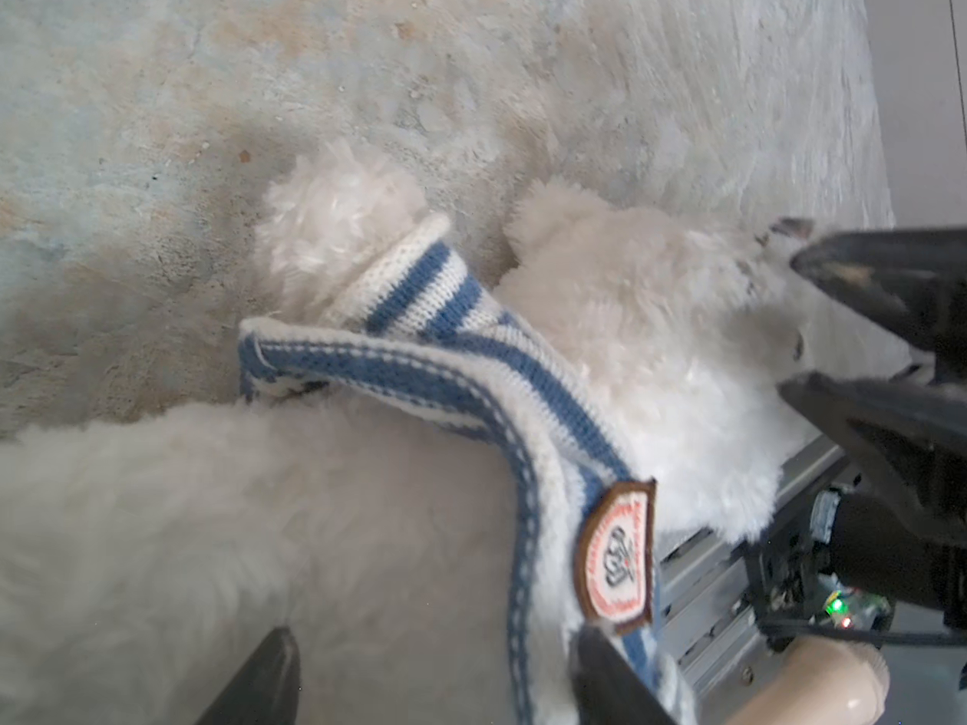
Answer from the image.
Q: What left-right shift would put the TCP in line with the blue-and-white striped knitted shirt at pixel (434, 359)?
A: right by 2 mm
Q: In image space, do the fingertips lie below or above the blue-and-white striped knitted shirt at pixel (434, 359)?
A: below
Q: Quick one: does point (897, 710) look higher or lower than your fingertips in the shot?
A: lower
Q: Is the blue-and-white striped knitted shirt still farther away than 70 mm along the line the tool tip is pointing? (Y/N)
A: N
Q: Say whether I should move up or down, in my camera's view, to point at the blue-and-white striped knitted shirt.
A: up
